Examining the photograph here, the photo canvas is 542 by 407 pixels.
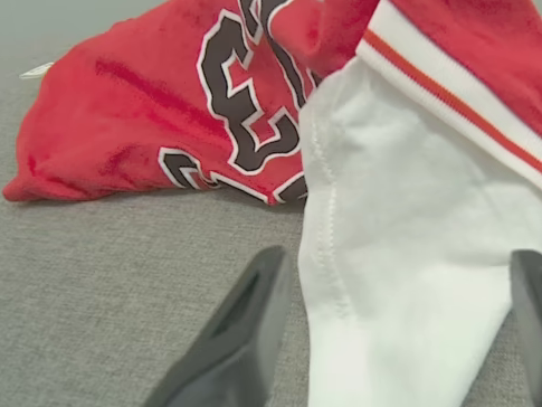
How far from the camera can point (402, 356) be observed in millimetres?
164

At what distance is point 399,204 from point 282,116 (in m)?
0.096

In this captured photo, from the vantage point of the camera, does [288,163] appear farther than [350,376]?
Yes

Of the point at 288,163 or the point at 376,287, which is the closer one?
the point at 376,287

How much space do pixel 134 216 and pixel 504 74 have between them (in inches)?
6.80

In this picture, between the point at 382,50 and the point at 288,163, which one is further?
the point at 288,163

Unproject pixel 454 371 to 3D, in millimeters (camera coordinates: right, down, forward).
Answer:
(53, 49, 154)

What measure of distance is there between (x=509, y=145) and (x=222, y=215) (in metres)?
0.131

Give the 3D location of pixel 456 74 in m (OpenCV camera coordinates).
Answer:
(0.056, -0.040, 0.163)

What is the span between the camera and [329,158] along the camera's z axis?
18.2 cm

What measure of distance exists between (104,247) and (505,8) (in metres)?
0.187

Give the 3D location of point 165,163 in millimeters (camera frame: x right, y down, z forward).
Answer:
(-46, -18, 264)

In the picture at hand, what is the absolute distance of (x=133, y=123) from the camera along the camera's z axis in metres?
0.281

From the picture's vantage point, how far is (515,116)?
16.5cm

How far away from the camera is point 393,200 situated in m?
0.176

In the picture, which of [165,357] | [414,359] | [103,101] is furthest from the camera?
[103,101]

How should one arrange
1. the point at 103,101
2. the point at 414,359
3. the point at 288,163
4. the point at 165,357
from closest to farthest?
the point at 414,359 < the point at 165,357 < the point at 288,163 < the point at 103,101

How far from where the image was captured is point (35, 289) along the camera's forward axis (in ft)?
0.803

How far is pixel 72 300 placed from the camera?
23.4 cm

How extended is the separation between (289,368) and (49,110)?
0.622 ft

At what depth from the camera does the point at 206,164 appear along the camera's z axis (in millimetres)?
258

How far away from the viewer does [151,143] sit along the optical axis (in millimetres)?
267

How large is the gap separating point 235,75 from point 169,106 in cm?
3.7
